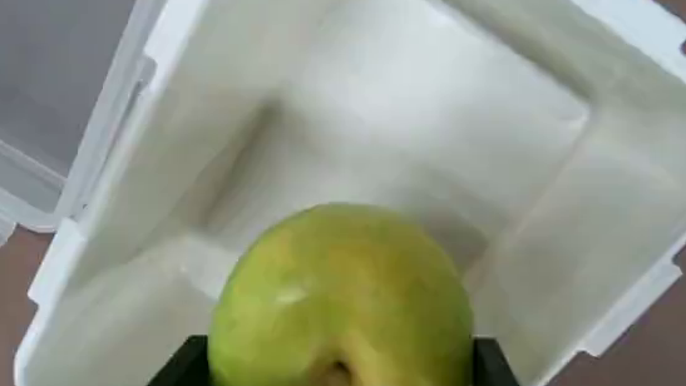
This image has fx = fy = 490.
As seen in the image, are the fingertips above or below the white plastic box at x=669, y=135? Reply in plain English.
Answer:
In the image, the fingertips are below the white plastic box at x=669, y=135.
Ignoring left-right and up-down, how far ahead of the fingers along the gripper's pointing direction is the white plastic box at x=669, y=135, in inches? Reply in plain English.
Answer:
Estimated 0.3 in.
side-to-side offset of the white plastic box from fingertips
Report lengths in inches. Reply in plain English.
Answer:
My estimate is 4.0 in right.
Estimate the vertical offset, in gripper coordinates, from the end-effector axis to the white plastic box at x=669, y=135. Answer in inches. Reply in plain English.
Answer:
You'd move 2.7 in up.
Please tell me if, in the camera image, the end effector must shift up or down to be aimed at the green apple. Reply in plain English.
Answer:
Camera frame says up.
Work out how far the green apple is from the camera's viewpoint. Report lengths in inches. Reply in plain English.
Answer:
Approximately 4.7 in.
